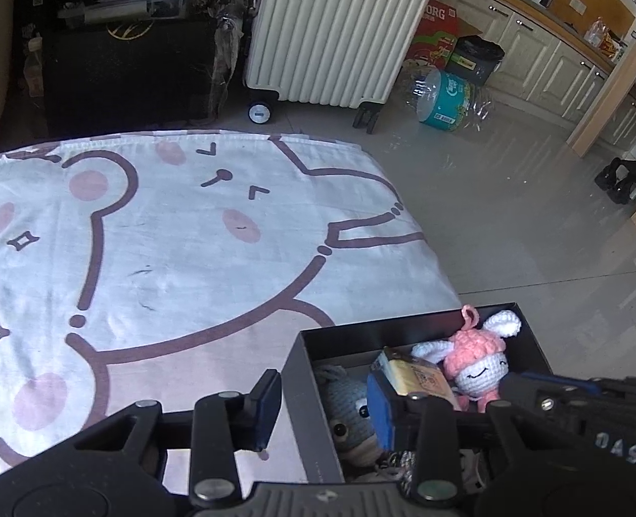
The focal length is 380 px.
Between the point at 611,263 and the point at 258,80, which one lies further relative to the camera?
the point at 611,263

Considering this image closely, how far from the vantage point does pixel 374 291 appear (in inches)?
13.73

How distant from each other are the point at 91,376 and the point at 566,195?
4.585ft

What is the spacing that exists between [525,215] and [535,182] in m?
0.261

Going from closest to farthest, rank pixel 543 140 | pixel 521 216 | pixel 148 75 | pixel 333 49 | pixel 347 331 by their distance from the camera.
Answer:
pixel 347 331, pixel 148 75, pixel 333 49, pixel 521 216, pixel 543 140

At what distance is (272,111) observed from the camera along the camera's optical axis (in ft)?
2.716

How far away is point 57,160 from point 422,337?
430mm

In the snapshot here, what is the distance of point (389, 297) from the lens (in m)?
0.348

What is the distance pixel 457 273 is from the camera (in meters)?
0.669

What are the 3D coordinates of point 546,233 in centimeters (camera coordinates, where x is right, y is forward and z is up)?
(60.4, 87.3, 7.7)

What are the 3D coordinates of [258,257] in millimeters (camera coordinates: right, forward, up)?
(-54, 341, 1)

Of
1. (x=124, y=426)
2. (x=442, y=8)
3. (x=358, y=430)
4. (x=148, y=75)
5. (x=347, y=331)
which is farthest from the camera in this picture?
(x=442, y=8)

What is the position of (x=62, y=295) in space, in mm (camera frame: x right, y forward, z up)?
(-213, 262, -26)

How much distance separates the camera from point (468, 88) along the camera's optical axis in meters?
0.959

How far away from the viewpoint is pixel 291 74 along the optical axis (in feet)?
2.514

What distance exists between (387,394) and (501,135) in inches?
54.72

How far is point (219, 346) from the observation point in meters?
0.274

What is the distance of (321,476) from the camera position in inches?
7.70

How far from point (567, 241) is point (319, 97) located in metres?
0.765

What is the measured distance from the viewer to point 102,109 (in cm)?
60.7

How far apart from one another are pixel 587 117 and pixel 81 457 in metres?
2.075

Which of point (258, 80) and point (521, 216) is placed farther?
point (521, 216)

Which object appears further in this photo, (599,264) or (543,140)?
(543,140)
